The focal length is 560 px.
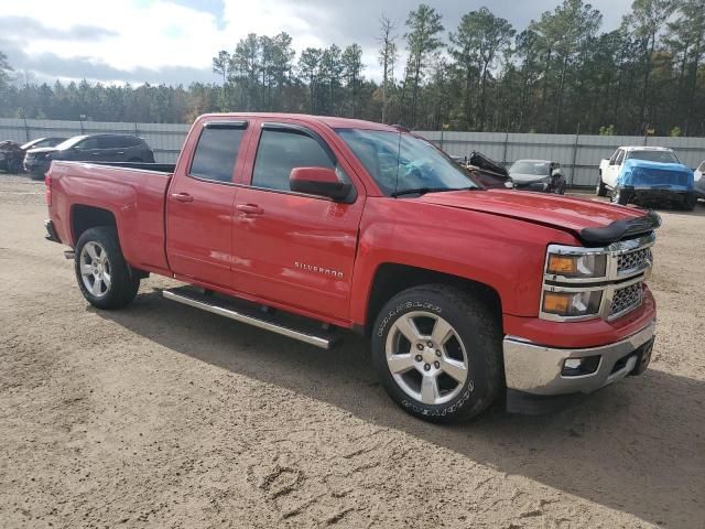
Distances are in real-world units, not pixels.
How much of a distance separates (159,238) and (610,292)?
12.0 feet

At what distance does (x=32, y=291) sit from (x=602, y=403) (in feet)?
19.2

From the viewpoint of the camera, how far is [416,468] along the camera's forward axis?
10.1 ft

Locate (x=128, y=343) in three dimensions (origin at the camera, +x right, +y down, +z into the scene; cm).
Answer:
(-193, 68, 480)

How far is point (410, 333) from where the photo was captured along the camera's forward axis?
3551mm

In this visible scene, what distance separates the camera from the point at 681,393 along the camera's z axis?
4129 millimetres

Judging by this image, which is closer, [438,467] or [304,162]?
[438,467]

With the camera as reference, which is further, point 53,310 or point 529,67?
point 529,67

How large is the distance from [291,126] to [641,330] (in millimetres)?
2807

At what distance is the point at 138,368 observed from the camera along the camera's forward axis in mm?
4293

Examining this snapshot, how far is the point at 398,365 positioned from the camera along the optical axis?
143 inches

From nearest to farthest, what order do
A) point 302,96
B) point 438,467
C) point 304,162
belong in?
point 438,467 → point 304,162 → point 302,96

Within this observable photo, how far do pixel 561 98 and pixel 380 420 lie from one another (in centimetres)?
6363

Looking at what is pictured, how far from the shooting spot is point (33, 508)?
2664mm

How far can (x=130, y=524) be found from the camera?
8.43ft

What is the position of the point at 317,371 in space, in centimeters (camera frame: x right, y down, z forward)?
(-27, 84, 437)

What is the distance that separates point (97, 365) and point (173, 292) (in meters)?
0.88

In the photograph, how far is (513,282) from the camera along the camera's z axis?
3.11m

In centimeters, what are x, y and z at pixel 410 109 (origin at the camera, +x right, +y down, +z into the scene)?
(667, -1786, 6450)

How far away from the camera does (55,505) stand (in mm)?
2693

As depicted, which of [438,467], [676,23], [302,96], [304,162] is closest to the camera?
[438,467]

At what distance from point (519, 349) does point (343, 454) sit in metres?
1.16

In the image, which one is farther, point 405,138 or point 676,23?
point 676,23
